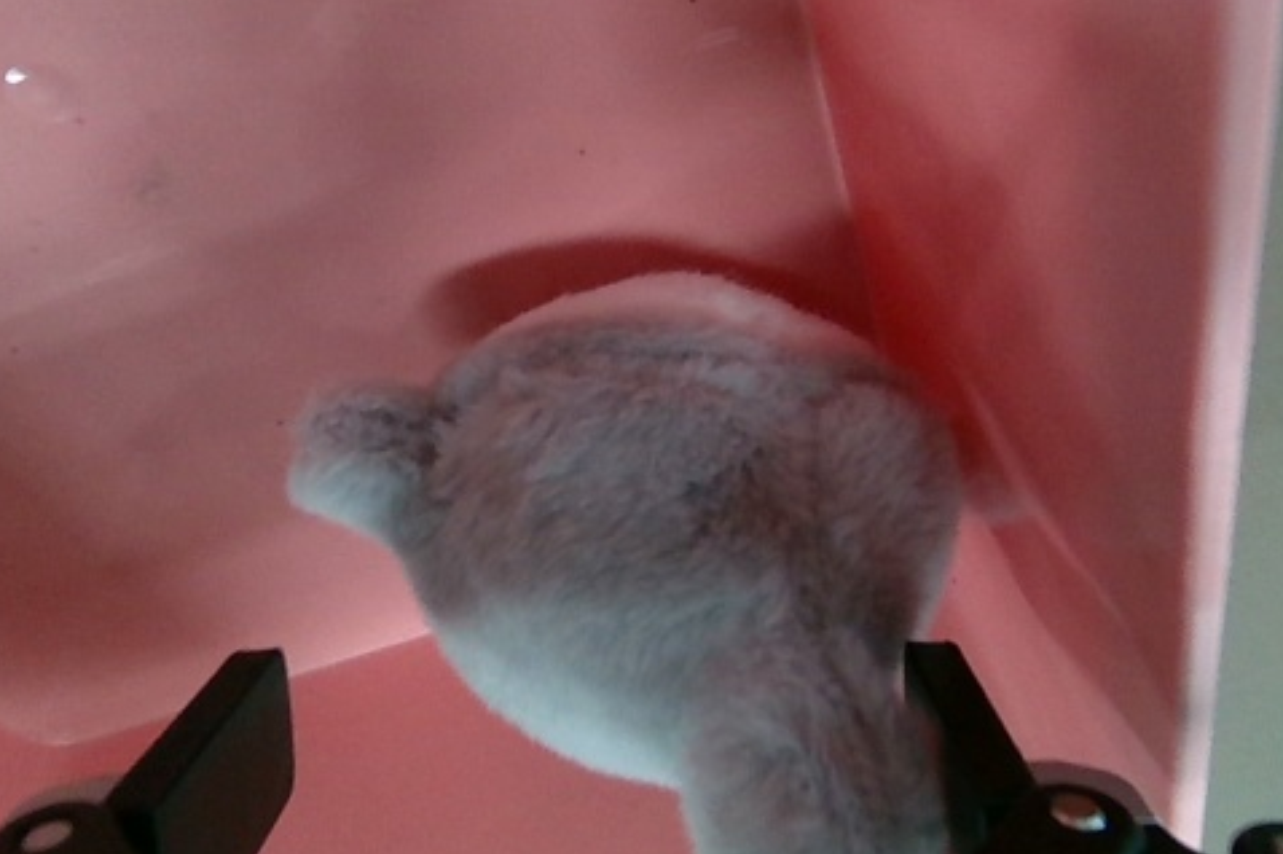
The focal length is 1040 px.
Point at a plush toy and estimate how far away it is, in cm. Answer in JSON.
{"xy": [669, 506], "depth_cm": 13.6}
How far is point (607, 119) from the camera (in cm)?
16.6
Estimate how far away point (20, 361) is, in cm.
17.8
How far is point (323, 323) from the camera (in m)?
0.182
